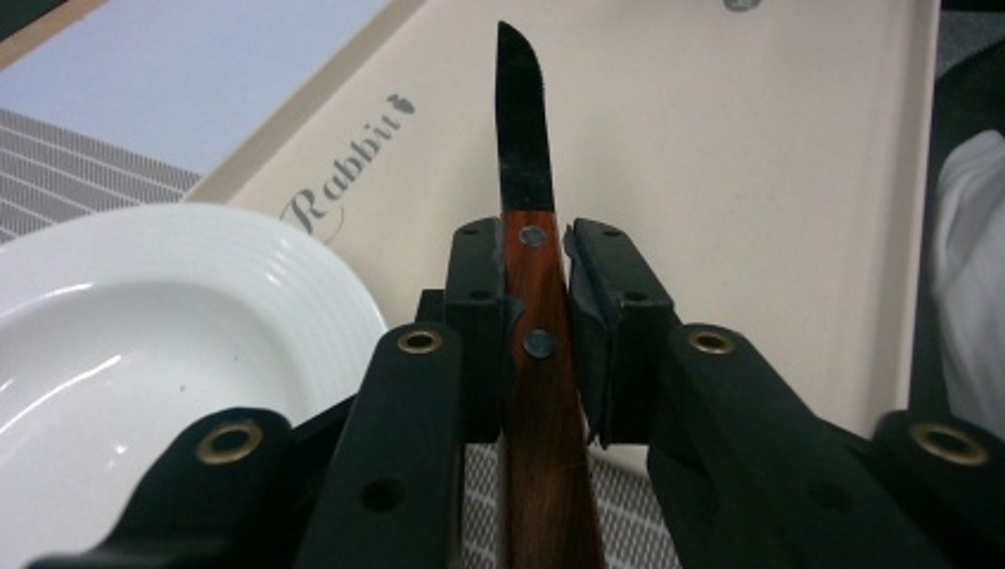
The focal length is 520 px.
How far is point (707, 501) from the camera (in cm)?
6.5
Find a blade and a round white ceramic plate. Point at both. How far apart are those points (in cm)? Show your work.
Blade: pixel (522, 131), depth ~ 13.5 cm
Round white ceramic plate: pixel (186, 314), depth ~ 17.3 cm
Difference across the image ~ 12.3 cm
Depth difference = 17.3 - 13.5 = 3.8 cm
Distance = sqrt(difference across the image**2 + depth difference**2) = sqrt(12.3**2 + 3.8**2) = 12.9 cm
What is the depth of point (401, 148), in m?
0.235
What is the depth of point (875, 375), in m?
0.152
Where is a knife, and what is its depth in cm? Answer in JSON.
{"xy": [548, 515], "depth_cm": 7.6}
